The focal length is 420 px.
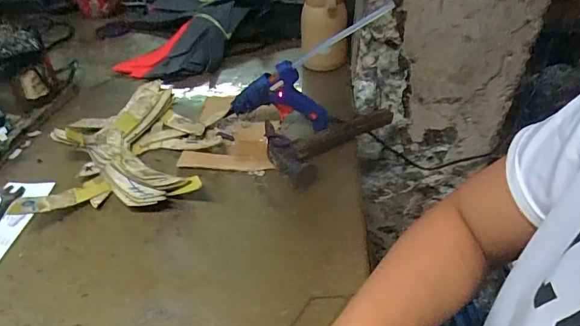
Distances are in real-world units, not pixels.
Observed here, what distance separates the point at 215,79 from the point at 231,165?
0.26 meters

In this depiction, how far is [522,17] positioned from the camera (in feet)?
1.62

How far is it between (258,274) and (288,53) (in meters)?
0.52

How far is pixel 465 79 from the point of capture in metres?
0.55

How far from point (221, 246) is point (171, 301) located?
74mm

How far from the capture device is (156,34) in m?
0.89

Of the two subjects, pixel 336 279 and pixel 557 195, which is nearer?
pixel 557 195

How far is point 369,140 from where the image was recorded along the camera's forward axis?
25.63 inches

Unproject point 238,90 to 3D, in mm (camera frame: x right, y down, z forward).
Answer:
(-92, -127, 729)

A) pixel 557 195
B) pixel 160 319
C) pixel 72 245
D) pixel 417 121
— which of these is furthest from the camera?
pixel 417 121

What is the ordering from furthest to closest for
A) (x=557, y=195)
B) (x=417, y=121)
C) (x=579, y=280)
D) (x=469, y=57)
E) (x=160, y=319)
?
(x=417, y=121) > (x=469, y=57) > (x=160, y=319) > (x=557, y=195) > (x=579, y=280)

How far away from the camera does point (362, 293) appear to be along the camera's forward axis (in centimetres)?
32.4

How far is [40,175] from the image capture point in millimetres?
515

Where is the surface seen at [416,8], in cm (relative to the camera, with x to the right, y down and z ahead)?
(15.0, -18.5, 49.9)

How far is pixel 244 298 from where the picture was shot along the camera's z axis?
376 millimetres

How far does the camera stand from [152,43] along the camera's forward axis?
90.7 centimetres

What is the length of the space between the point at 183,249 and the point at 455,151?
1.380ft

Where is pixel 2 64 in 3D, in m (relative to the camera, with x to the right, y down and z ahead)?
(-0.383, -0.131, 0.545)

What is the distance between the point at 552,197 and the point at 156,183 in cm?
37.4

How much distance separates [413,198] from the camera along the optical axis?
2.286 feet

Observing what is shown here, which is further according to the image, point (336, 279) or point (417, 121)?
point (417, 121)

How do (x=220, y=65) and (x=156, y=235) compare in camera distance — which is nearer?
(x=156, y=235)

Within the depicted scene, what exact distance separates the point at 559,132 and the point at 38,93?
0.63 meters
